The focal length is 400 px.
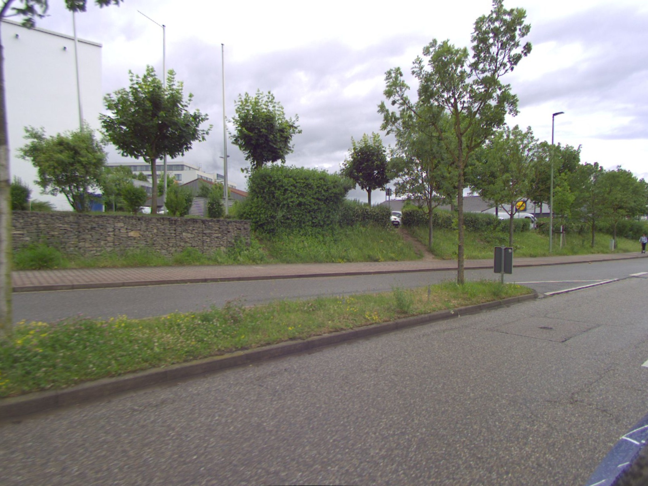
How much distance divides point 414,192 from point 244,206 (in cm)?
1038

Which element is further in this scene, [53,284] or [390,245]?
[390,245]

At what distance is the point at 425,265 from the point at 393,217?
1145 cm

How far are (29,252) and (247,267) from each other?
5929mm

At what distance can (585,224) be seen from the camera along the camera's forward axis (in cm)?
4887

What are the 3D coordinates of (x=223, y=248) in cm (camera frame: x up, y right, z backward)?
(-20, -380, -1502)

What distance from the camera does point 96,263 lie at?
1129 centimetres

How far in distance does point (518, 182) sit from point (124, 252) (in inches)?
1080

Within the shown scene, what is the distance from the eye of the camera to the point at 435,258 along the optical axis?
21.0m

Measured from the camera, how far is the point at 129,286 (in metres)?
8.84

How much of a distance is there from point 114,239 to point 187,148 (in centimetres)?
527

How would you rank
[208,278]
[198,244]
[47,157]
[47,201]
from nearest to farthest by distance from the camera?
1. [208,278]
2. [47,157]
3. [198,244]
4. [47,201]

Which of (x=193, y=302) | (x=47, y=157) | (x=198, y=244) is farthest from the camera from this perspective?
(x=198, y=244)

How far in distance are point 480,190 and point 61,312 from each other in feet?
115

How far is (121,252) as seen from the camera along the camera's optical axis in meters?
12.4

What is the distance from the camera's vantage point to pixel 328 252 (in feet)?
57.2

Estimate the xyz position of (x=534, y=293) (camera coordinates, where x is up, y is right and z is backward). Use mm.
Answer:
(-1318, 5696, -11078)

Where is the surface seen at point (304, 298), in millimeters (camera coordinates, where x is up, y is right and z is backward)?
(-1079, -408, -8195)

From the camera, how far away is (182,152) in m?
16.3

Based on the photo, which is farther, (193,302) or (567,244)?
(567,244)

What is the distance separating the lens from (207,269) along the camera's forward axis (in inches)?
471

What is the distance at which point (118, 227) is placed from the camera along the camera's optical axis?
12.6 metres

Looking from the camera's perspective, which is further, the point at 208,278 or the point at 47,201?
the point at 47,201
